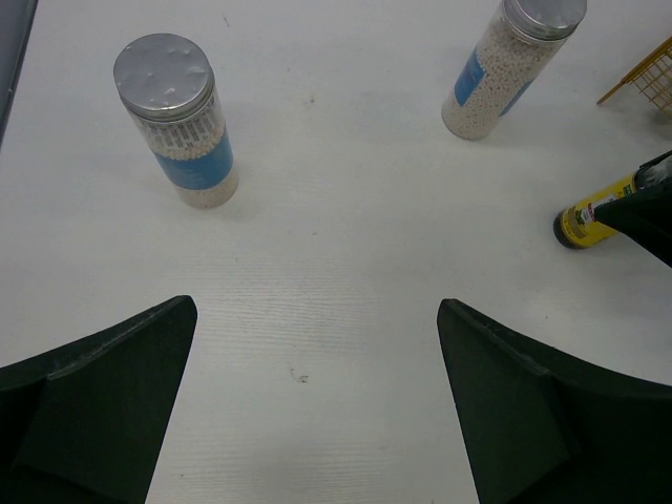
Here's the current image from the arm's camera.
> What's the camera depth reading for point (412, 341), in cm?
36.3 centimeters
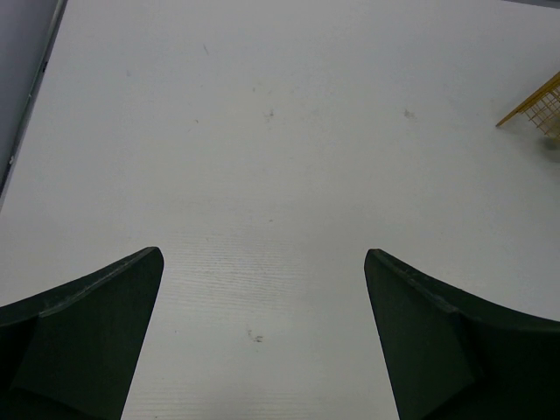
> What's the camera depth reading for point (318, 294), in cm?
37.4 centimeters
